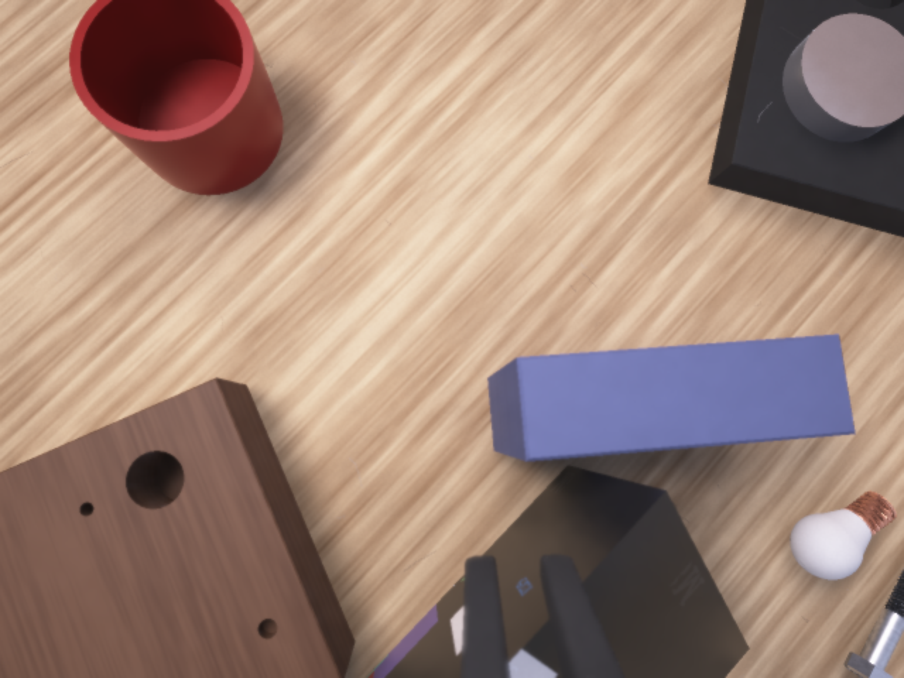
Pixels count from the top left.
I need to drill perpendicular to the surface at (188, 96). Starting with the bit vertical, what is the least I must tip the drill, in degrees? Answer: 0
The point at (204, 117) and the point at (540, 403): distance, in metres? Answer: 0.17
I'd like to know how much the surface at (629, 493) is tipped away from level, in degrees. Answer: 90
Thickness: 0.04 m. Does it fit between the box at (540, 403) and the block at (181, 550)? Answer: Yes
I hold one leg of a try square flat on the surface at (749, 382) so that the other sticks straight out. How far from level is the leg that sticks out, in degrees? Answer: 90
